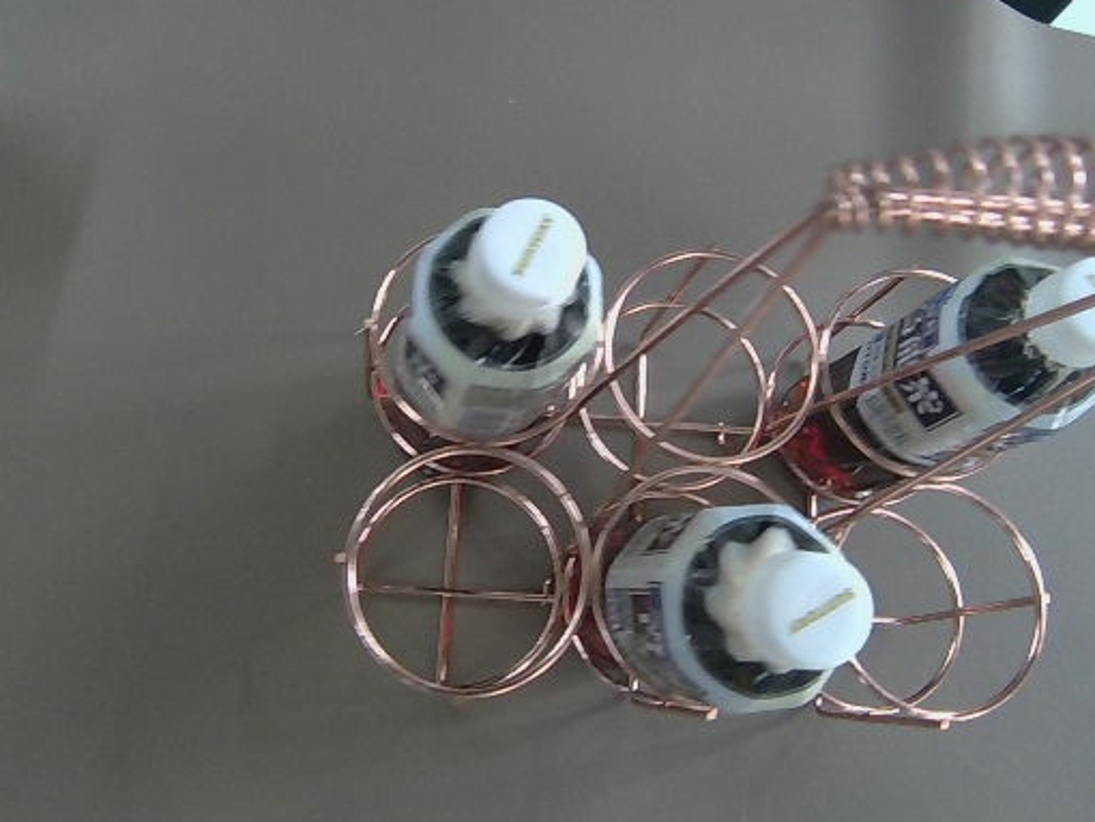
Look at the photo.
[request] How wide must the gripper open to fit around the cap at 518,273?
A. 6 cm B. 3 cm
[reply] B
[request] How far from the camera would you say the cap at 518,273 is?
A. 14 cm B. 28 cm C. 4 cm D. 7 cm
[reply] B
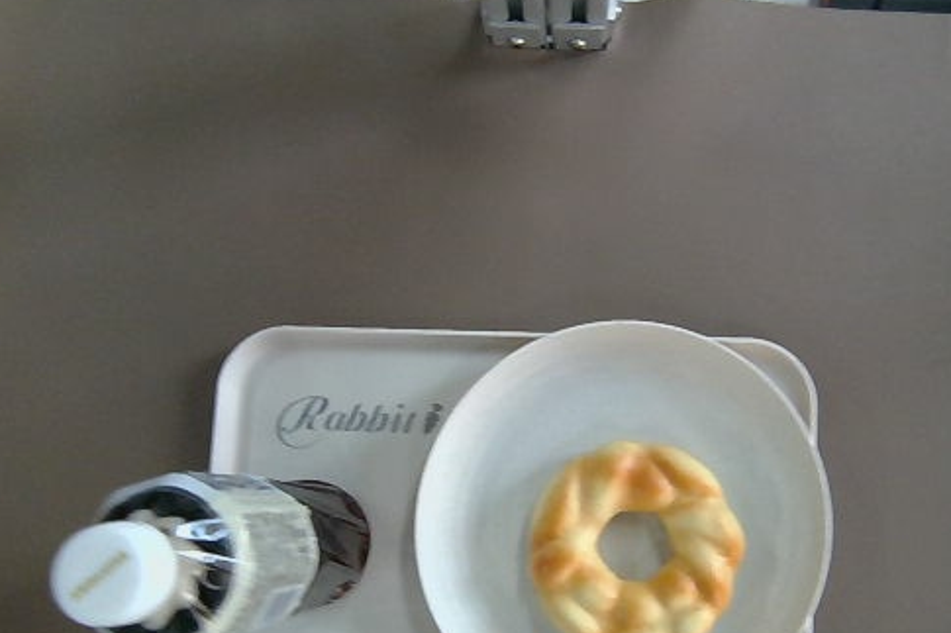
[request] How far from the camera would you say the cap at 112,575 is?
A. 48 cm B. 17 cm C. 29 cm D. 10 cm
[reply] C
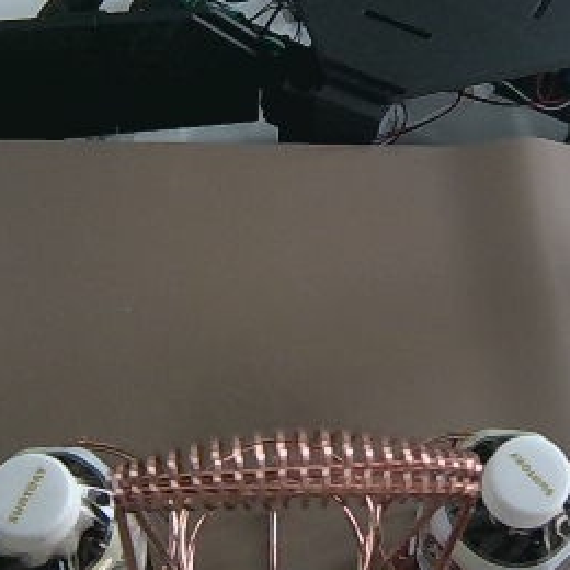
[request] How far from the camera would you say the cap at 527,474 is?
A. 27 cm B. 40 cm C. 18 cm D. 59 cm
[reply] B
